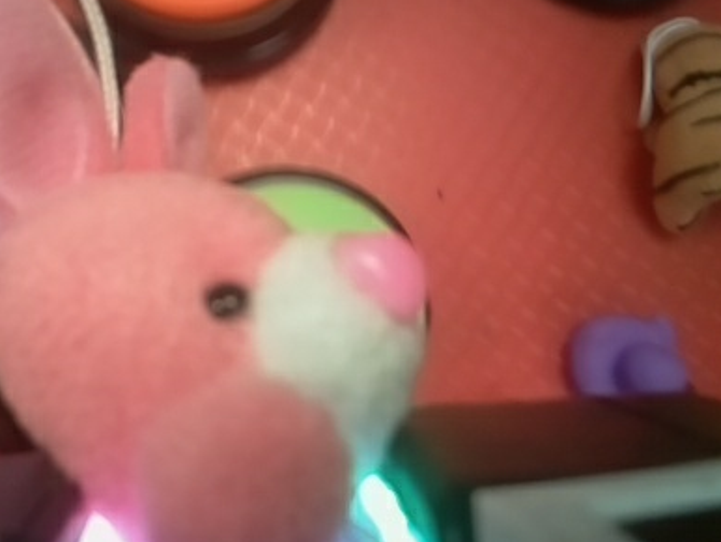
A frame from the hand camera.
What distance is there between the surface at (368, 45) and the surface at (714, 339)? ~15 cm
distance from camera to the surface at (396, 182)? ~20 cm
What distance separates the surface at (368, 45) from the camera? ~20 cm
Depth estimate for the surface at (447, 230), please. ~21 cm
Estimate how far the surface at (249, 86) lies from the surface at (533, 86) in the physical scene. ~9 cm
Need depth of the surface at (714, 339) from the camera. ~22 cm
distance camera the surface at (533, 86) ~21 cm
